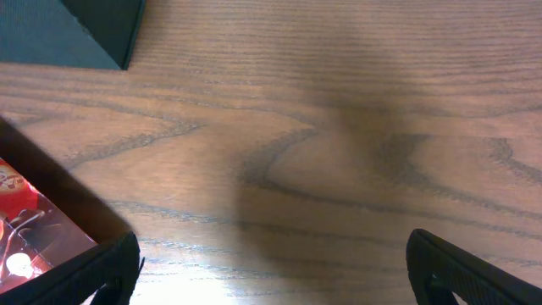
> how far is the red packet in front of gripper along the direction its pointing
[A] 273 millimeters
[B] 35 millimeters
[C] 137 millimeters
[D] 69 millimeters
[B]
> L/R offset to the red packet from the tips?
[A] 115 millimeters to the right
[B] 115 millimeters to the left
[B]
